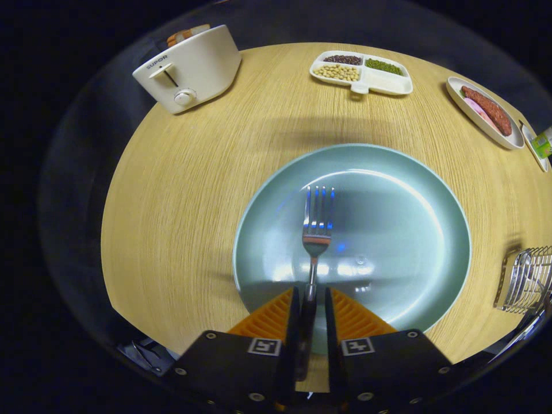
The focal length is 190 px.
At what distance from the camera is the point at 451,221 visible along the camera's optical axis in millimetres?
115

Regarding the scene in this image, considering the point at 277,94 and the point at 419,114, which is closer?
the point at 419,114

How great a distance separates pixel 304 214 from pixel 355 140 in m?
0.111

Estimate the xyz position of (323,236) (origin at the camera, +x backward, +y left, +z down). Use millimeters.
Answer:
(-154, -40, 29)

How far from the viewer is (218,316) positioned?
0.170 m

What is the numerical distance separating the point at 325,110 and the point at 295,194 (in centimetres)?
13.6

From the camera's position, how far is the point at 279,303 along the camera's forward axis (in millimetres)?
112

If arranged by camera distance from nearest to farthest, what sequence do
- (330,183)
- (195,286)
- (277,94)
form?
(330,183), (195,286), (277,94)

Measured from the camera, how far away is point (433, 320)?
0.298 feet

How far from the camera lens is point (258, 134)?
0.695ft

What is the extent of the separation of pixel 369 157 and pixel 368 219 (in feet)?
0.215

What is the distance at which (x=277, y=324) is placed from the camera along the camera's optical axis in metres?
0.086

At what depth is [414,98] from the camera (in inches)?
7.02

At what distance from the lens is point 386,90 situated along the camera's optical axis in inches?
6.87

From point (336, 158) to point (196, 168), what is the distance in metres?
0.167

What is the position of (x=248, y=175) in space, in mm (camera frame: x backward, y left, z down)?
(-198, 31, -39)

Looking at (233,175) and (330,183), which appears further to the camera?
(233,175)
